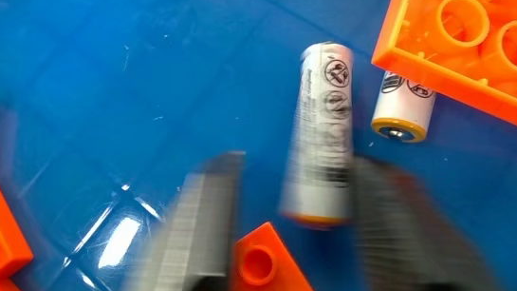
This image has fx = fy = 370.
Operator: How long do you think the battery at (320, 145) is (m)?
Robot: about 0.053 m
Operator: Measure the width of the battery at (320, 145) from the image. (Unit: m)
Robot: about 0.016 m
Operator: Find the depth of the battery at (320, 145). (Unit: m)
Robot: about 0.103 m
